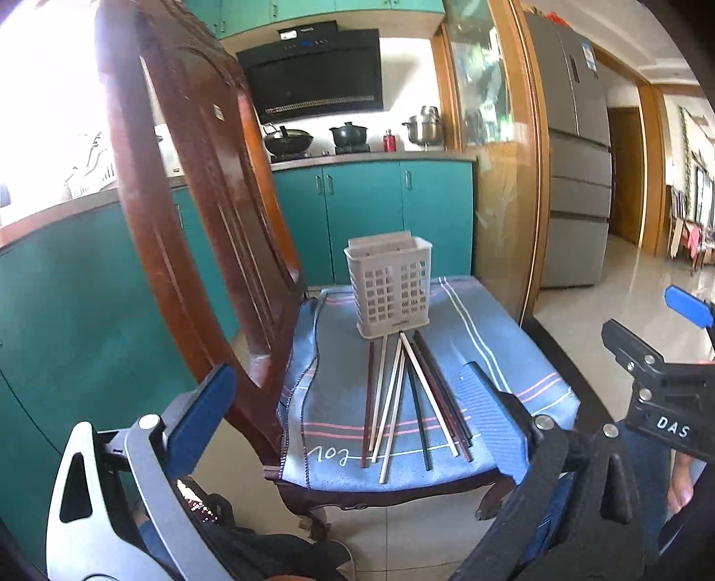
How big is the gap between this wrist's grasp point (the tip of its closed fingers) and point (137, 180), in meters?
0.182

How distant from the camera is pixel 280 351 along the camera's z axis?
35.1cm

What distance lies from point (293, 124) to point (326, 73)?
45.7 centimetres

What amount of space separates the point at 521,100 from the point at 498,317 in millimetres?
917

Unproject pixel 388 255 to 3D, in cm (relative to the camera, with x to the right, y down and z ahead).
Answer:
(7.0, -5.3, 43.8)

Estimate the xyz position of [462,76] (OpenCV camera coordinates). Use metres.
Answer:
(0.723, -1.304, 1.201)

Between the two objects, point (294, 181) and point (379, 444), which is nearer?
point (379, 444)

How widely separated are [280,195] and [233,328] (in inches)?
30.15

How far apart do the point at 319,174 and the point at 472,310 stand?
1.177 metres

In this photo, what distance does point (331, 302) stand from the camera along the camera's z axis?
604 millimetres

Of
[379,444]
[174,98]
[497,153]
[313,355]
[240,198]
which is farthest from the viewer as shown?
[497,153]

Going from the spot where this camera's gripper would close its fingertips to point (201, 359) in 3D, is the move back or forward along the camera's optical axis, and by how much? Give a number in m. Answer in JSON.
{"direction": "forward", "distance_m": 0.062}

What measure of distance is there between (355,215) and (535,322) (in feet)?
3.712

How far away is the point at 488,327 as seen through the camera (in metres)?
0.456

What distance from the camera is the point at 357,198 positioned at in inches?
56.84

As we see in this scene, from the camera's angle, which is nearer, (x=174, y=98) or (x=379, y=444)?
(x=174, y=98)

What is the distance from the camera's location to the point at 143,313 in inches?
24.47

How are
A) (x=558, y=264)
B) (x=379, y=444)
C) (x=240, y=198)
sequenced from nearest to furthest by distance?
(x=379, y=444) → (x=240, y=198) → (x=558, y=264)

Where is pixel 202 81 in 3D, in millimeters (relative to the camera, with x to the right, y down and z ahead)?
(-191, -276, 252)

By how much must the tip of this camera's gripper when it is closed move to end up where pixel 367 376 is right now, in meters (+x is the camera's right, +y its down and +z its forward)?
(0.033, 0.098, 0.271)

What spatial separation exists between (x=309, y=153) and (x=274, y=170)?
500mm

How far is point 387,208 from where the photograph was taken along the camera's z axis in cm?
145.8

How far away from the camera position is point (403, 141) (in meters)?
1.737

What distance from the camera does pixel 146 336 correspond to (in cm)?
62.3

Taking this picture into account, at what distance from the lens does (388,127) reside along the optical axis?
5.581ft

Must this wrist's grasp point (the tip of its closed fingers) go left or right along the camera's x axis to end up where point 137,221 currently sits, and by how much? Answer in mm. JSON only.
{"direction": "left", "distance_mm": 148}

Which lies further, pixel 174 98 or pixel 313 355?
pixel 313 355
